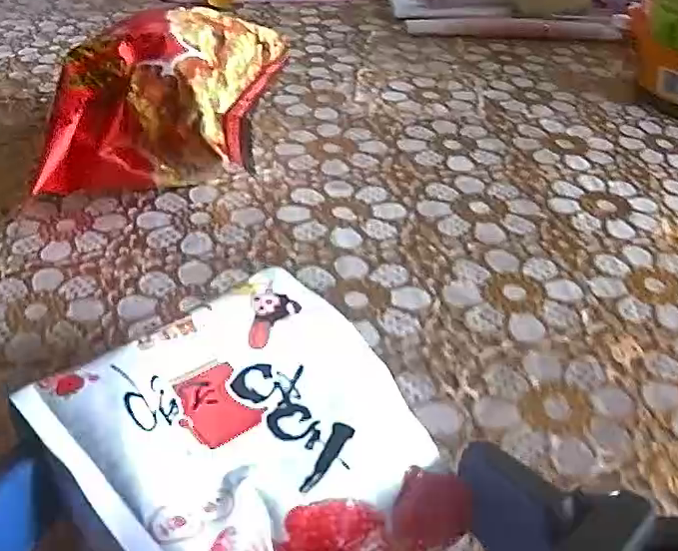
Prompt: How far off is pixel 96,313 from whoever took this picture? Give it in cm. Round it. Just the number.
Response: 21

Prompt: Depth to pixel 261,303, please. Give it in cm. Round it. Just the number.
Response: 14

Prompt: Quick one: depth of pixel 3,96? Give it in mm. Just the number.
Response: 332

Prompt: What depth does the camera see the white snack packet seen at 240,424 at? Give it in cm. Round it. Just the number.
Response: 12

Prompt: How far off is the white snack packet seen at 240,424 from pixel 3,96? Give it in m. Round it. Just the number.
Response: 0.28

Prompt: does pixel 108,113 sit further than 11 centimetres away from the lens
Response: Yes

